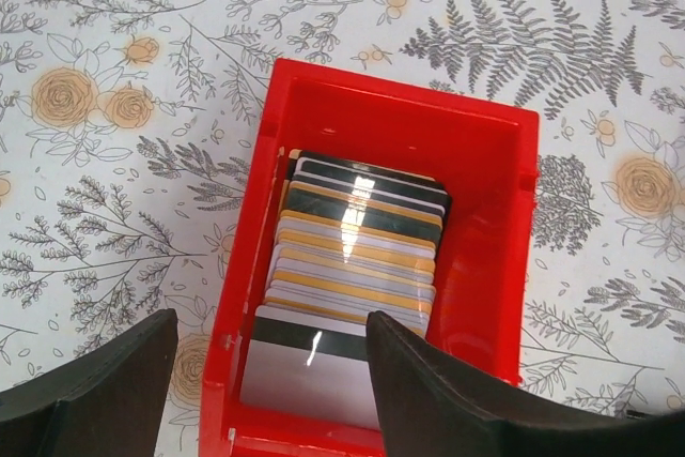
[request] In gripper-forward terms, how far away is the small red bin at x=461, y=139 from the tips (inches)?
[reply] 3.9 inches in the pointing direction.
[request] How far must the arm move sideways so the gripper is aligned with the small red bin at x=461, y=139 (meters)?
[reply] About 0.087 meters right.
